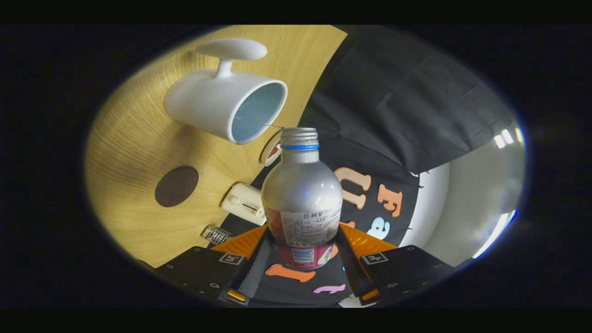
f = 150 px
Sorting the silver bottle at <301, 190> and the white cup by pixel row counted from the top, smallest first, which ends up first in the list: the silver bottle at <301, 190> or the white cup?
The white cup
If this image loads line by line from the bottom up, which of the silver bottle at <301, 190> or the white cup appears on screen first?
The silver bottle
